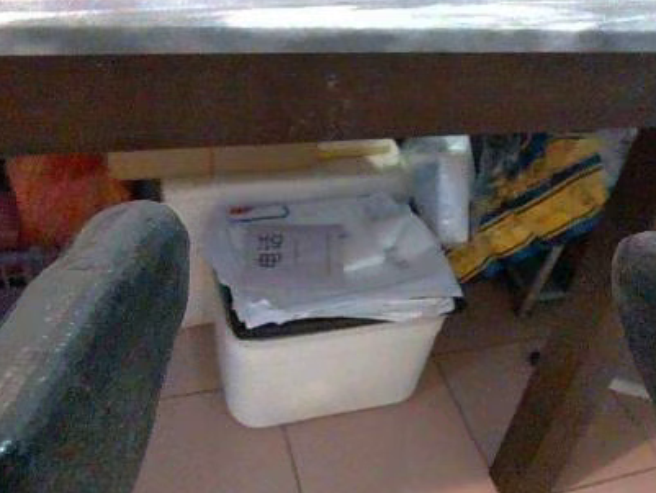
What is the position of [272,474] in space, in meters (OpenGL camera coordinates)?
(-0.075, -0.308, -0.932)

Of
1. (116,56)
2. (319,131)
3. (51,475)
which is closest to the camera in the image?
(51,475)

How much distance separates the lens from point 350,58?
379 millimetres

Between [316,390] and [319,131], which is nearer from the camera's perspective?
[319,131]

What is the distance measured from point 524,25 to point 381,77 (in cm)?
8.9

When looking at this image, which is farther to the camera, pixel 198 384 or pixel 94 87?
pixel 198 384

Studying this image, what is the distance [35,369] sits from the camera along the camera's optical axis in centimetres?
6.4

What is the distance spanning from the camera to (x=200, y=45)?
0.330 metres

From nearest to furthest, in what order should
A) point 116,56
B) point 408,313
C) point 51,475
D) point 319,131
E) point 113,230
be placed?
point 51,475 < point 113,230 < point 116,56 < point 319,131 < point 408,313

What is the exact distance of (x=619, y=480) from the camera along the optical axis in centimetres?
96.4

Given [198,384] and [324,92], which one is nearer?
[324,92]

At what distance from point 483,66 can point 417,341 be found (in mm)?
559

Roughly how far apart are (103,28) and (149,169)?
23.92 inches

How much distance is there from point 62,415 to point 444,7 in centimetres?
37.2

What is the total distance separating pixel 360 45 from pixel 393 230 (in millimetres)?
578

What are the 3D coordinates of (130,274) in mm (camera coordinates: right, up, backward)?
(-23, -3, -79)

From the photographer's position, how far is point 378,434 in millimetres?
987

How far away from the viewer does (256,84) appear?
37.7 cm

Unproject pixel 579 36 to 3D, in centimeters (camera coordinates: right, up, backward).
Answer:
(15.3, 12.7, -38.9)

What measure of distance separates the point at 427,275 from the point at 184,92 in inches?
22.56

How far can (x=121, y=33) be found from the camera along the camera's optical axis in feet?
1.042

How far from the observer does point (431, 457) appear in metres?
0.968

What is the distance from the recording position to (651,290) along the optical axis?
9.1 centimetres
